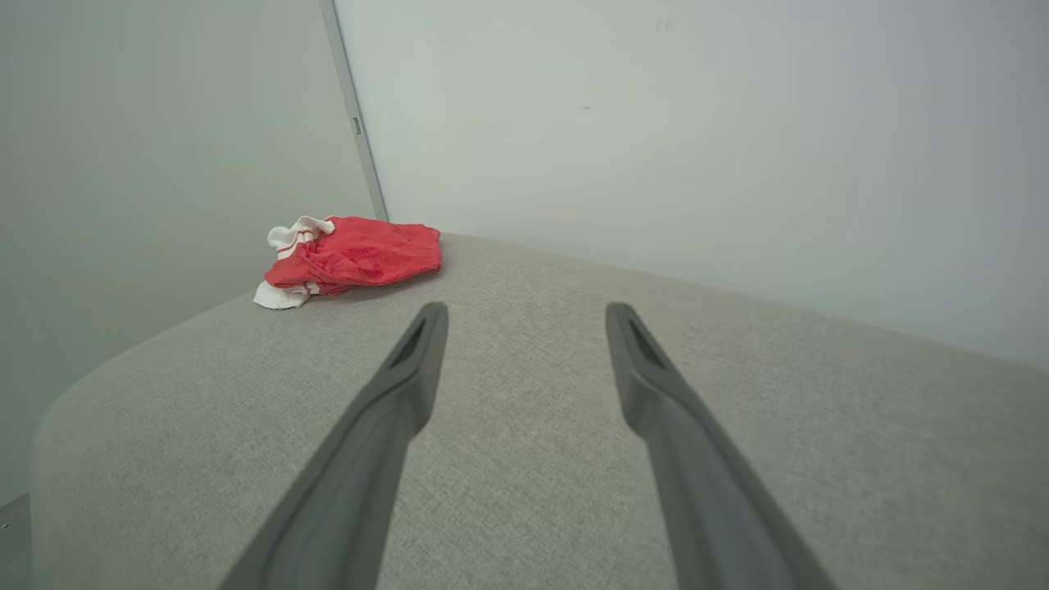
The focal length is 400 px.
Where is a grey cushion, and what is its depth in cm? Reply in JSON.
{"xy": [883, 423], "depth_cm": 22.6}
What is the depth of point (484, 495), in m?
0.213
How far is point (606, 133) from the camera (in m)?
0.575
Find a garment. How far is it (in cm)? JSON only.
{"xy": [340, 252], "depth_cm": 42.6}
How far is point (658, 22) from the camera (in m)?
0.477
